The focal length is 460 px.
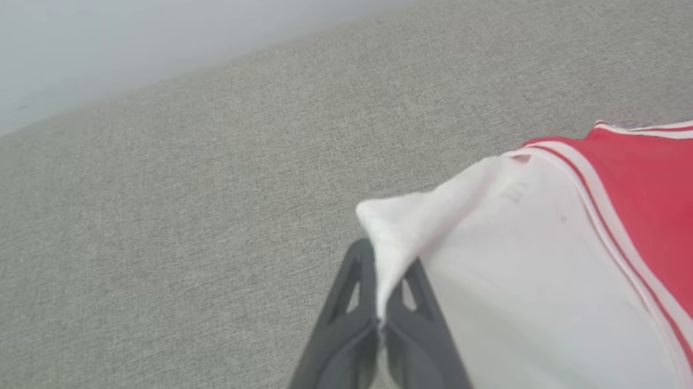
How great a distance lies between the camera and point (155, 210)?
28.9 cm

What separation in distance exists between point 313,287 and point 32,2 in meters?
0.468

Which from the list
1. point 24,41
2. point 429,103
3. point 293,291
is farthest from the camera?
point 24,41

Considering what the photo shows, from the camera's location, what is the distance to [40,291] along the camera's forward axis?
10.73 inches

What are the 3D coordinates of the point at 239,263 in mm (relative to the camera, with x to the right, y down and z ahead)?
(-57, 37, 250)

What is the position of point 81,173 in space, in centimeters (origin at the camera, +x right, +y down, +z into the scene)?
(-18.2, -1.4, 33.3)

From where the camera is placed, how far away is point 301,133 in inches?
11.86

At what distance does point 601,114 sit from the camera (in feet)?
0.829

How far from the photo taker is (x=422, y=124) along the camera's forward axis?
0.920 feet

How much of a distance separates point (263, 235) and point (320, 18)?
1.265ft

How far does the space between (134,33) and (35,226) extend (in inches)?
12.16

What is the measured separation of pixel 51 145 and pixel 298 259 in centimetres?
25.0

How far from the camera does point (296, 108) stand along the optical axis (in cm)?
32.0

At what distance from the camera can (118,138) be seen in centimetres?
35.1

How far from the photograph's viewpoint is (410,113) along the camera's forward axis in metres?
0.290

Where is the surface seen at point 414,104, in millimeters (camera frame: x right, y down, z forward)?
(44, -58, 294)

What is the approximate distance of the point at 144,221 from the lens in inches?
11.24

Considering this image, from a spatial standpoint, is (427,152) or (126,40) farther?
(126,40)

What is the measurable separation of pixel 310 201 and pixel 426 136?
8.0cm

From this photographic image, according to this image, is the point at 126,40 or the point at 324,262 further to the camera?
the point at 126,40

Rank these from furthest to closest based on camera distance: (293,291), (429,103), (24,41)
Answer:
(24,41) > (429,103) > (293,291)

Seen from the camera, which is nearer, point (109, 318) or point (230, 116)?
point (109, 318)
